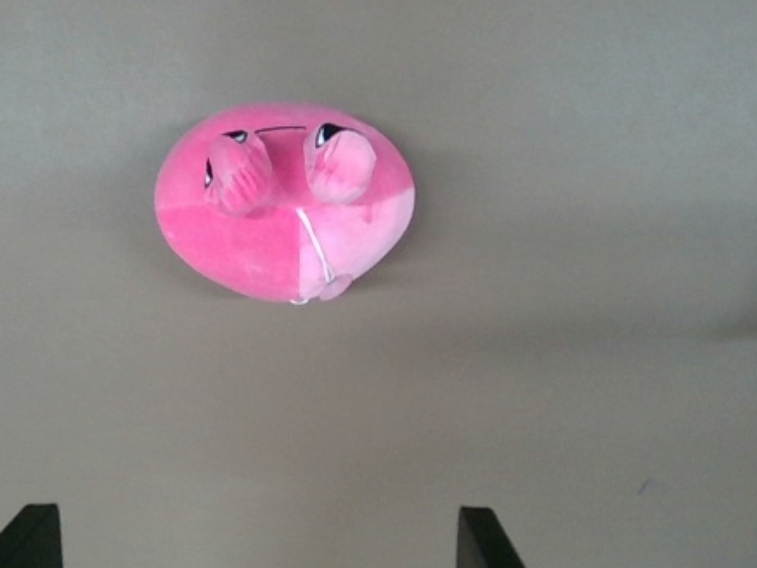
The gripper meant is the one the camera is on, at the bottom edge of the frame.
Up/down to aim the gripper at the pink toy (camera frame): Up.
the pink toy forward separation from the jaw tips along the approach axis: 0.27 m.
